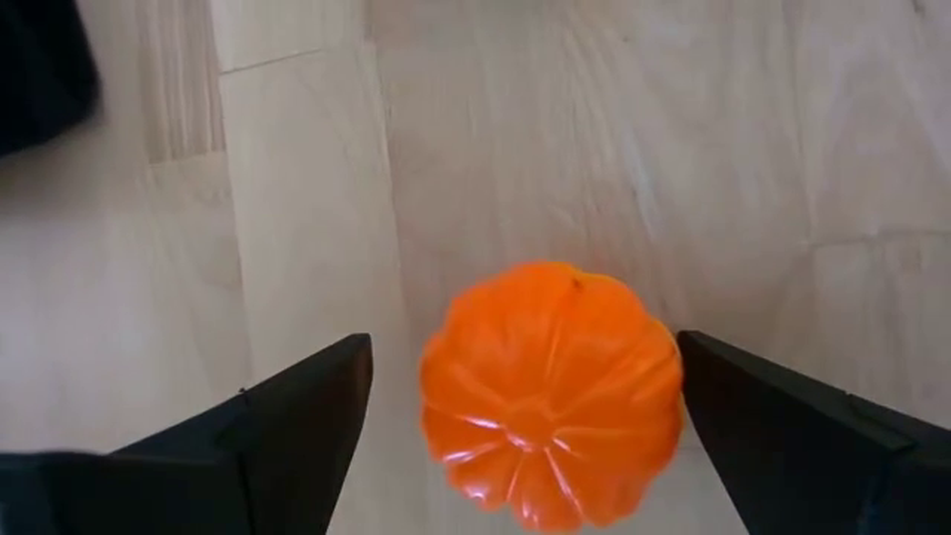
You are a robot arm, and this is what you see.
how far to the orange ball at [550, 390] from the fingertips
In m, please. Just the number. 0.03
